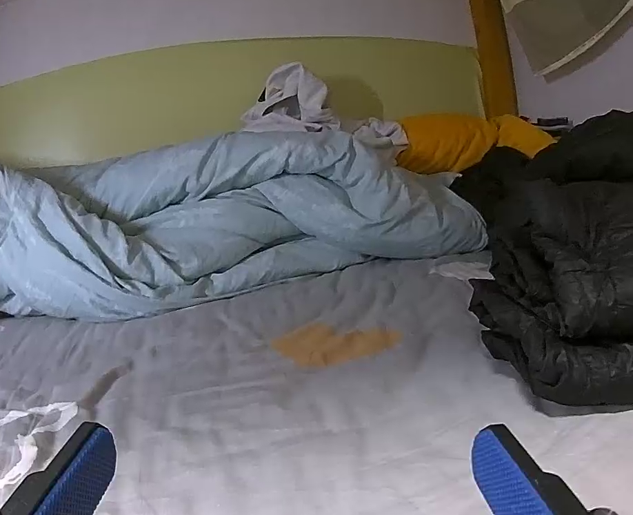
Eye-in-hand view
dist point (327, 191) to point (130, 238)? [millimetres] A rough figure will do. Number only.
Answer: 332
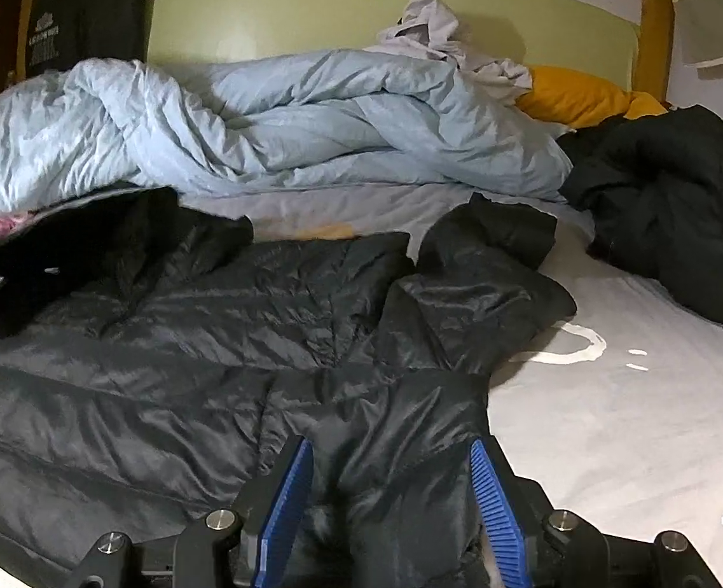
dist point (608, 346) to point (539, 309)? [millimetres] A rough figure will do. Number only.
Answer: 90
